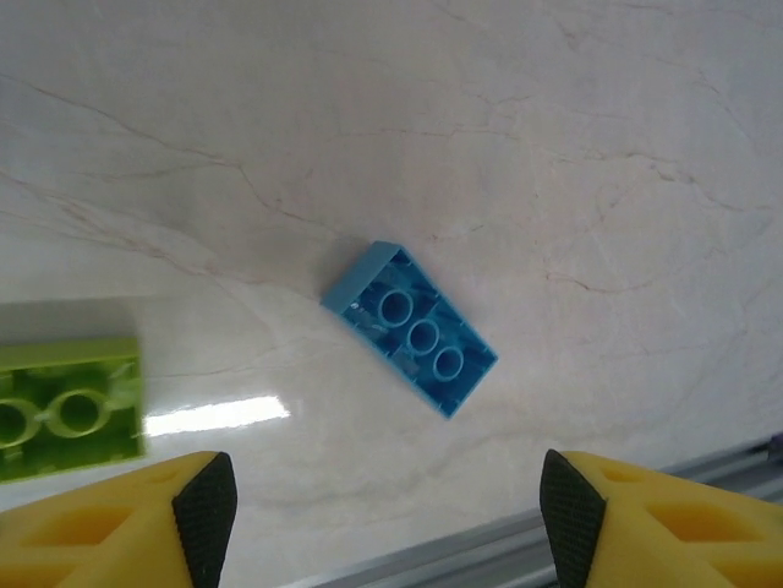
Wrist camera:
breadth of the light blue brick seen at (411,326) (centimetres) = 3
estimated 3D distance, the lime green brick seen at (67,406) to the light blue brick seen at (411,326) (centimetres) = 10
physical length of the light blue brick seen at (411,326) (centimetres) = 7
